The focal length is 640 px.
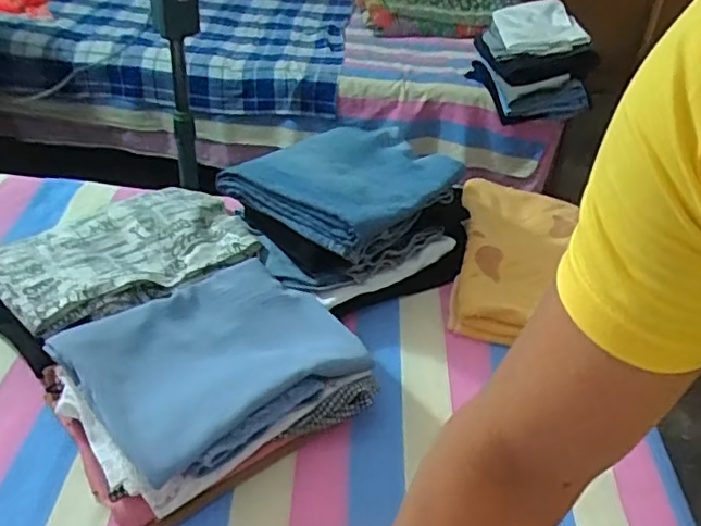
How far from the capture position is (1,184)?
3.075ft

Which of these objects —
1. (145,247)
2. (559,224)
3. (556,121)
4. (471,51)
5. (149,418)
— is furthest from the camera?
(471,51)

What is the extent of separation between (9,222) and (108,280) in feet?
1.003

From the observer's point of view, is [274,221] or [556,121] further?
[556,121]

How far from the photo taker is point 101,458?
0.588 m

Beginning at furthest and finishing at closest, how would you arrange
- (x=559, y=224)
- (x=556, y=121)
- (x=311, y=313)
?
(x=556, y=121), (x=559, y=224), (x=311, y=313)

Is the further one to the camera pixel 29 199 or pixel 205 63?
pixel 205 63

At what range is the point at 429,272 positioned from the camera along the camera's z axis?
0.853 metres

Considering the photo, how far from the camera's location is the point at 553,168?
1608 mm

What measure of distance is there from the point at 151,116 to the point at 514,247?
42.54 inches

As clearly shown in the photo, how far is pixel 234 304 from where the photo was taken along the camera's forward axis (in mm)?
727

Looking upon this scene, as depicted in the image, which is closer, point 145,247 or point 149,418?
point 149,418

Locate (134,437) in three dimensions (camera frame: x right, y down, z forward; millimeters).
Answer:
(-190, 154, 568)

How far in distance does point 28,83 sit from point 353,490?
1322 mm

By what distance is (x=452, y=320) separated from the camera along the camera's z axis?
2.503 ft

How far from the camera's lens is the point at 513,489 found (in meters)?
0.309

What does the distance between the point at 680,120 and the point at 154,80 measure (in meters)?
1.552

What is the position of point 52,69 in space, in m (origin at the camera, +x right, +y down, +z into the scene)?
(-0.702, -0.458, 1.529)

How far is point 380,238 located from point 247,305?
0.577 ft

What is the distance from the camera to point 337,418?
0.640 metres

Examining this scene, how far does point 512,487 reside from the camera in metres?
0.308

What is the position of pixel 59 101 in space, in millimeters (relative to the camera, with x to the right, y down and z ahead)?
(-688, -382, 1532)

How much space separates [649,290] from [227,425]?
415 millimetres
